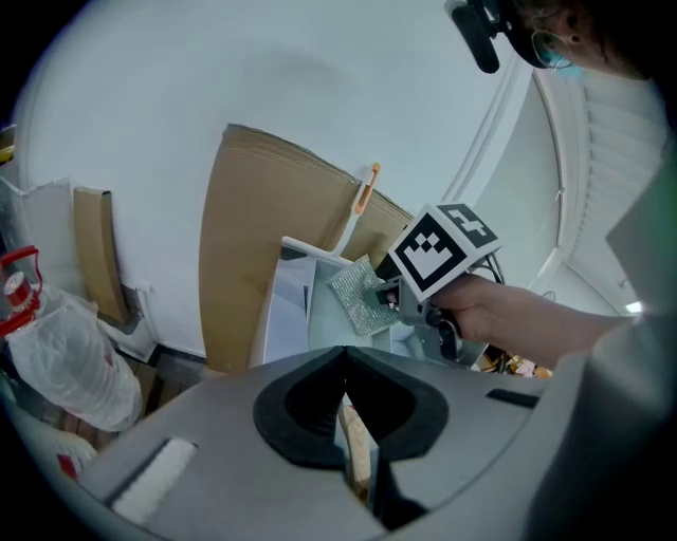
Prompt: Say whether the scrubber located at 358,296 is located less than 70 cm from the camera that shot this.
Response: Yep

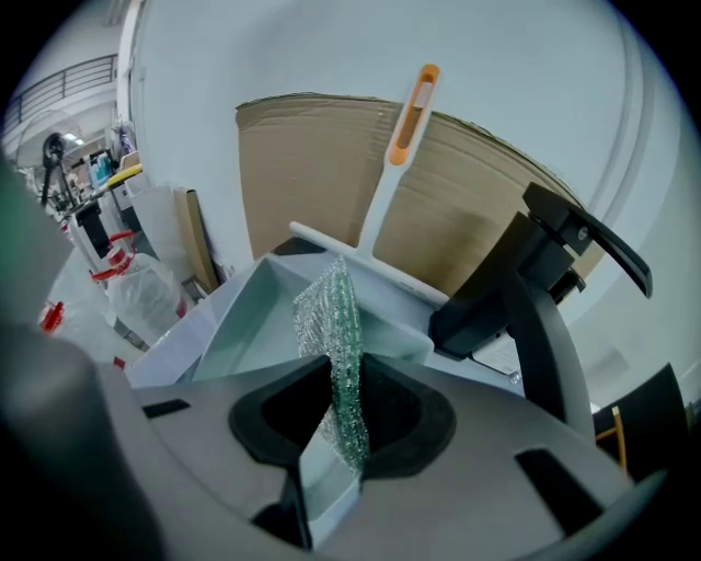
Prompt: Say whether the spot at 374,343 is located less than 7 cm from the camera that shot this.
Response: Nope

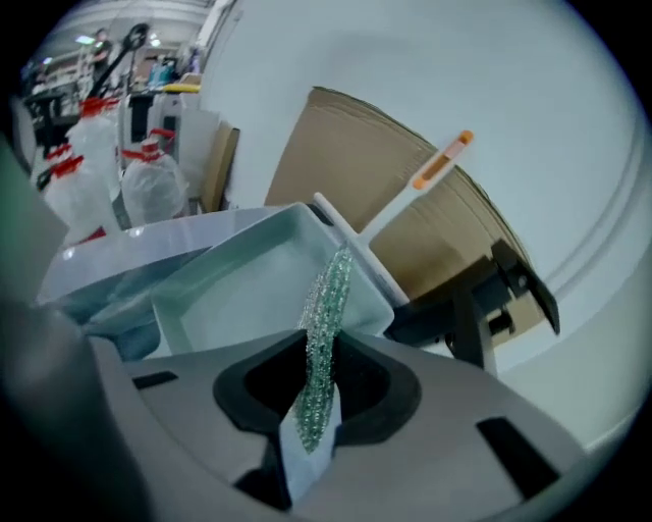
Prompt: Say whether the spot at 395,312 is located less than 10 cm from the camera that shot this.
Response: Nope

